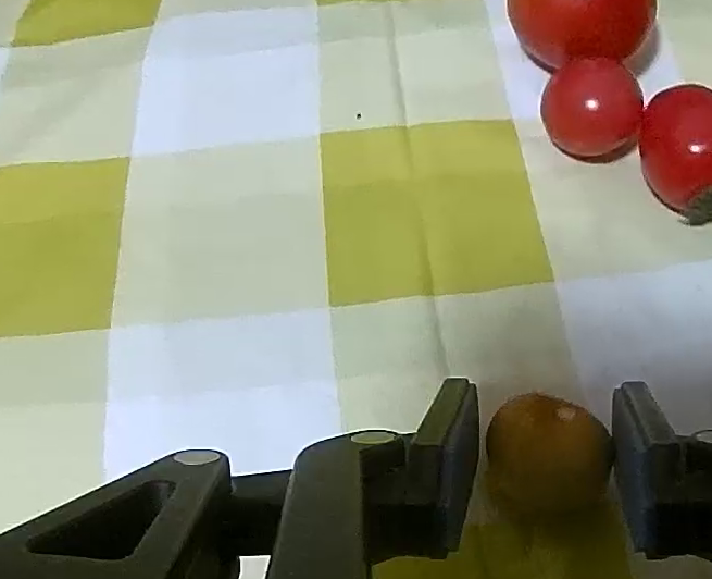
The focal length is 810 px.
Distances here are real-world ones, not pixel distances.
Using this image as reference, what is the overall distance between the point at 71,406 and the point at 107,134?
8.6 cm

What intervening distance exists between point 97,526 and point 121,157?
15.5 cm

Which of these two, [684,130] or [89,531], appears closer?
[89,531]

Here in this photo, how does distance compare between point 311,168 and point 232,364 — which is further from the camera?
point 311,168

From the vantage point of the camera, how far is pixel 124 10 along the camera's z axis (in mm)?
266

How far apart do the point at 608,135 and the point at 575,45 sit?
0.030m

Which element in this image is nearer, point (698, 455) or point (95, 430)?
point (698, 455)

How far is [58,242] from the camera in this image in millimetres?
215

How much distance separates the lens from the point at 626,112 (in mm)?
200

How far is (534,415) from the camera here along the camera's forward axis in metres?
0.147

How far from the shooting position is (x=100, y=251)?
0.212 metres

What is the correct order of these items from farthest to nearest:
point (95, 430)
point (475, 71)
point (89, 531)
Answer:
point (475, 71) → point (95, 430) → point (89, 531)

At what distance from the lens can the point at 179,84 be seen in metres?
0.243

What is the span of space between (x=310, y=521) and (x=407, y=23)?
0.644ft

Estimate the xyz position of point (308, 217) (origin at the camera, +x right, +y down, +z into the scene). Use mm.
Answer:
(-13, -19, 213)

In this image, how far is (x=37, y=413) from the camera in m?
0.189

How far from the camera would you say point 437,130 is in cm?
22.5

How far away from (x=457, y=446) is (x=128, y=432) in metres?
0.093

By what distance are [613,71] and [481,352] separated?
3.26 inches

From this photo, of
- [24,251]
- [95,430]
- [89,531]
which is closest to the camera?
[89,531]

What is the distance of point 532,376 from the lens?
0.184m

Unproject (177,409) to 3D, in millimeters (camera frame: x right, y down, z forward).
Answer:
(-42, 28, 187)

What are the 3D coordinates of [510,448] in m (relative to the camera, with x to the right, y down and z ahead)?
(0.028, 0.030, 0.147)
